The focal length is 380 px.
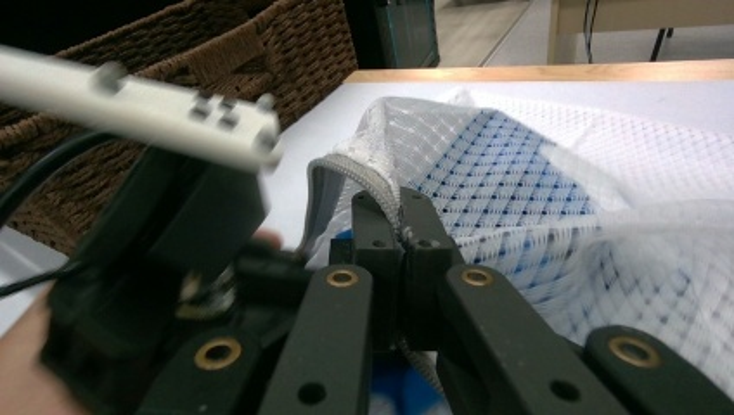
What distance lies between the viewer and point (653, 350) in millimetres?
57

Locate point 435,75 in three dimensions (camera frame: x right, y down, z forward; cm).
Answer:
(8.0, -15.3, 42.9)

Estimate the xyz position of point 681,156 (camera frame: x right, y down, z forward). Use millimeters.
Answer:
(198, -33, 234)

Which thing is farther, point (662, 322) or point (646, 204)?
point (646, 204)

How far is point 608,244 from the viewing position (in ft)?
0.63

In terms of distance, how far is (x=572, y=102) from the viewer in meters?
0.31

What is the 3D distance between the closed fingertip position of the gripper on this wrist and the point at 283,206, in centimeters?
20.4

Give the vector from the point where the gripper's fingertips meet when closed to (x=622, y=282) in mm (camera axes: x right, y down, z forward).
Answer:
(116, 28, 69)

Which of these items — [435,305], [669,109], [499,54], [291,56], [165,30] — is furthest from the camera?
[499,54]

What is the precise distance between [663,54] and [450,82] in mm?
1728

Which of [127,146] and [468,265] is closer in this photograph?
[468,265]

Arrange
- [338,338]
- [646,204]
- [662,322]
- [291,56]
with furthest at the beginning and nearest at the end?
[291,56] → [646,204] → [662,322] → [338,338]

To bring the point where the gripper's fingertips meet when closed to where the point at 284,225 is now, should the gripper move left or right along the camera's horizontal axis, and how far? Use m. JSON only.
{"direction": "left", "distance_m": 0.069}

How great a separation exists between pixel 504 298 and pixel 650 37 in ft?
7.26

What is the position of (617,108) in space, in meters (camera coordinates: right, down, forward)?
(0.195, -0.078, 0.288)

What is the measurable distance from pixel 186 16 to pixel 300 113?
0.923ft

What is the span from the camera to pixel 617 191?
0.741 feet

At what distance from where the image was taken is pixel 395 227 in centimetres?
9.5

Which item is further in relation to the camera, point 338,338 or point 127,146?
point 127,146

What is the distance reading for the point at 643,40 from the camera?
1.69m

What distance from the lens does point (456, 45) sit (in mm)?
2042

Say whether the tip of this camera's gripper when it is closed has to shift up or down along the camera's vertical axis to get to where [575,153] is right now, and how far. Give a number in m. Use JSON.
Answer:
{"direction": "up", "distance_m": 0.047}

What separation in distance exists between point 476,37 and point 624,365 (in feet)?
7.58

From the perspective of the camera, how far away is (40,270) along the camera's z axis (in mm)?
324

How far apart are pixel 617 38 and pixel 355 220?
220.3 cm

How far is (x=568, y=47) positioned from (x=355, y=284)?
1479 millimetres

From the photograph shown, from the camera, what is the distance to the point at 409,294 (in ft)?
0.27
